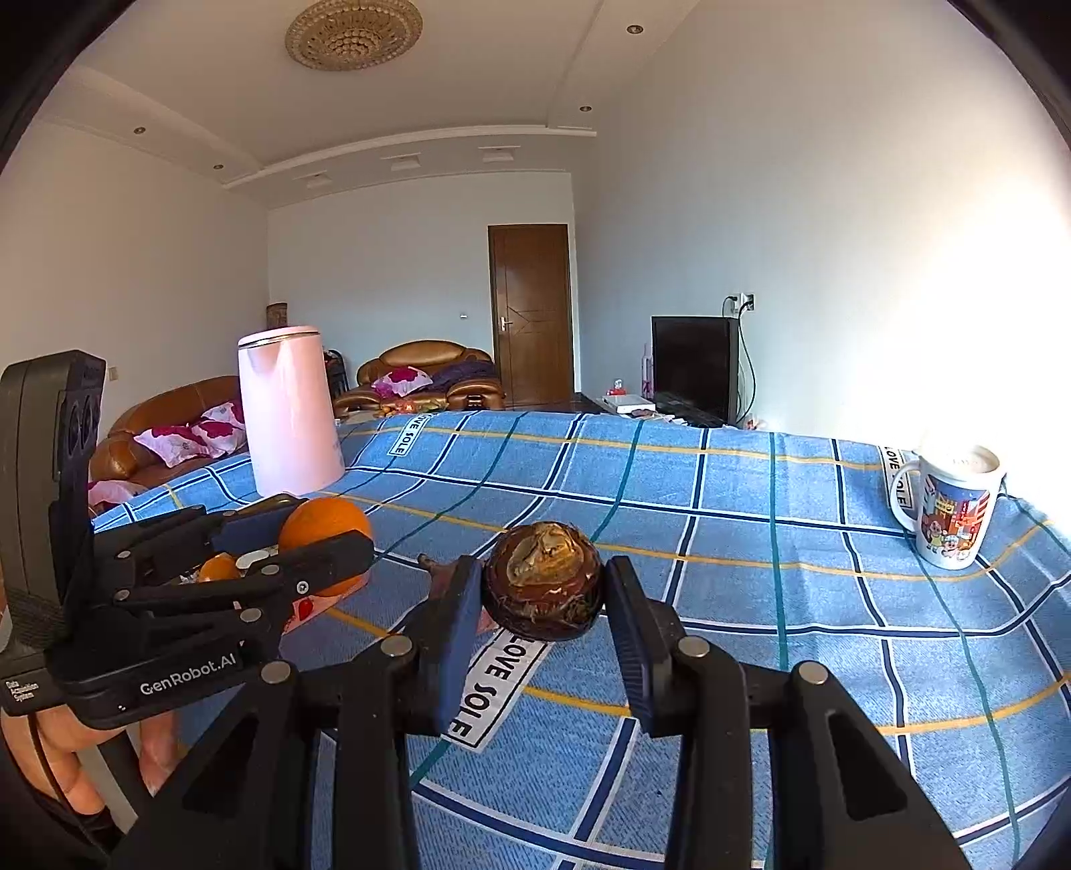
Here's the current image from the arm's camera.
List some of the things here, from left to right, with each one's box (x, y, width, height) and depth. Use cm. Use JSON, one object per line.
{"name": "pink kettle", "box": [238, 327, 106, 170], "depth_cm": 45.8}
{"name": "orange fruit", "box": [278, 497, 95, 100], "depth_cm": 15.7}
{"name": "brown leather sofa", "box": [334, 340, 171, 76], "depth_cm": 380.8}
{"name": "pink and white pillow", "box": [372, 367, 61, 32], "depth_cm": 344.7}
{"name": "brown wooden door", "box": [489, 224, 85, 182], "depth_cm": 432.3}
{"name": "black television", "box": [652, 317, 87, 109], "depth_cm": 172.5}

